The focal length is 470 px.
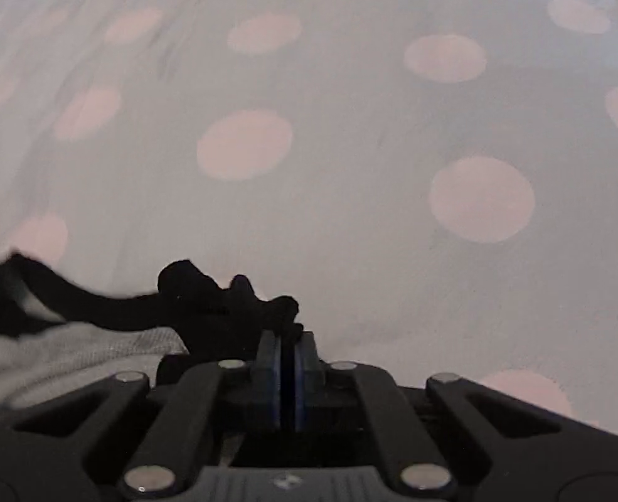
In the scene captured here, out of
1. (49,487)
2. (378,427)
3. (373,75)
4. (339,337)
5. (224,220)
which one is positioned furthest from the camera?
(373,75)

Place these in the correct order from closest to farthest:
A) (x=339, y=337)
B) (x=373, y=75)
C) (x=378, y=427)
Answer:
1. (x=378, y=427)
2. (x=339, y=337)
3. (x=373, y=75)

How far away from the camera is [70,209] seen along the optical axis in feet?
1.097

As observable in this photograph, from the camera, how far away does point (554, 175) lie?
0.292 m

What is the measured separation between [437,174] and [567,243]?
0.322ft

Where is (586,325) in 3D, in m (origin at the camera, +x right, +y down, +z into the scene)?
(0.161, 0.045, 0.237)

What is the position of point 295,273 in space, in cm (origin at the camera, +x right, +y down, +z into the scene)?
(-0.8, 1.4, 28.1)

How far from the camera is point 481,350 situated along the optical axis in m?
0.241

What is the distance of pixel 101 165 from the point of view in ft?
1.161

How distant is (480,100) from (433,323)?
7.42 inches

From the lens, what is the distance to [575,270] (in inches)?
10.03

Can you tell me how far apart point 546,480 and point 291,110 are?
0.335 metres

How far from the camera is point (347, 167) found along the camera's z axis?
318 millimetres

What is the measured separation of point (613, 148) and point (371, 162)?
0.623 feet

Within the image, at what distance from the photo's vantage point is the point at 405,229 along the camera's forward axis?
286 millimetres

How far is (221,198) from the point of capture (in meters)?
0.319

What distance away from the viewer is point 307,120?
347mm

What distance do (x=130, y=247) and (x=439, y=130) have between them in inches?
9.21

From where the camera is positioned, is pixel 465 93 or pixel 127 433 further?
pixel 465 93

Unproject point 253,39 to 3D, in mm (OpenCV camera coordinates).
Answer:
(-52, -201, 415)

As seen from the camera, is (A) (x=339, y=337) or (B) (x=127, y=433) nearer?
(B) (x=127, y=433)

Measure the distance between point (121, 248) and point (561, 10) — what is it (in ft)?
1.549

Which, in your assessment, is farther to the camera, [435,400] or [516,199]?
[516,199]
